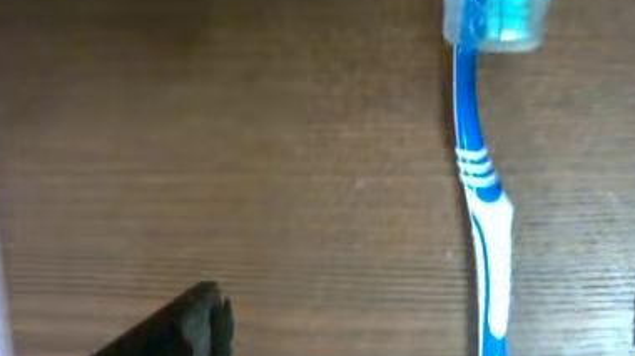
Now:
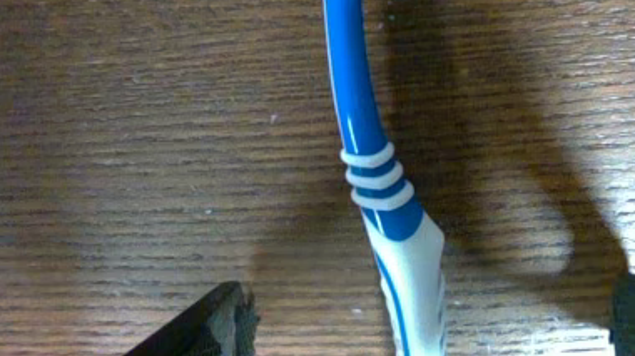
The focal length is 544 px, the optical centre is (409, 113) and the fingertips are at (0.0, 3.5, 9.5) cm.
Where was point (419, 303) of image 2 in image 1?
[498, 246]
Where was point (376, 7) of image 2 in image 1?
[485, 73]
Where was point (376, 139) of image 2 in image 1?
[479, 140]
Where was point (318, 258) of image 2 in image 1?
[428, 217]
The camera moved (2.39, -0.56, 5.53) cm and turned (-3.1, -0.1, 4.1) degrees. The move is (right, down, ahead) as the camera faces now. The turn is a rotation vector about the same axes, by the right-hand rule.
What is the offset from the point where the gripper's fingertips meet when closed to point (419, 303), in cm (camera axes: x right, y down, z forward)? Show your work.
Same point in image 1: (498, 246)
Lens distortion: small
Corrected for the turn = (498, 246) rotated by (3.1, 0.1, -4.1) degrees = (506, 209)
Parallax in y = 209 − 303 = -94 px
Pixels from centre = 209 − 113 = 96 px
Depth = (focal length × move down − pixels from centre × move ahead) ÷ parallax = (544 × (-0.56) − 96 × 5.53) ÷ (-94) = (-304.64 − 530.88) ÷ (-94) = -835.52 ÷ (-94) = 8.9 cm
Right of the camera = (x − centre x) × depth ÷ focal length = (419 − 409) × 8.9 ÷ 544 = 0.2 cm
Down from the camera = (y − centre y) × depth ÷ focal length = (303 − 113) × 8.9 ÷ 544 = 3.1 cm
Offset = (right, down, depth) − fingertips = (0.2, 3.1, 8.9) − (0.0, 3.5, 9.5) = (0.2, -0.4, -0.6) cm
Between the fingers? yes
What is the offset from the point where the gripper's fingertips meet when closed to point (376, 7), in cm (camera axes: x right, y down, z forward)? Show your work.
Same point in image 1: (485, 73)
Lens distortion: small
Corrected for the turn = (485, 73) rotated by (3.1, 0.1, -4.1) degrees = (482, 38)
Parallax in x = 482 − 376 = 106 px
Pixels from centre = 482 − 409 = 73 px
Depth = (focal length × move right − pixels from centre × move ahead) ÷ parallax = (544 × 2.39 − 73 × 5.53) ÷ 106 = (1300.16 − 403.69) ÷ 106 = 896.47 ÷ 106 = 8.5 cm
Right of the camera = (x − centre x) × depth ÷ focal length = (376 − 409) × 8.5 ÷ 544 = -0.5 cm
Down from the camera = (y − centre y) × depth ÷ focal length = (7 − 113) × 8.5 ÷ 544 = -1.7 cm
Offset = (right, down, depth) − fingertips = (-0.5, -1.7, 8.5) − (0.0, 3.5, 9.5) = (-0.5, -5.2, -1.0) cm
Between the fingers? no
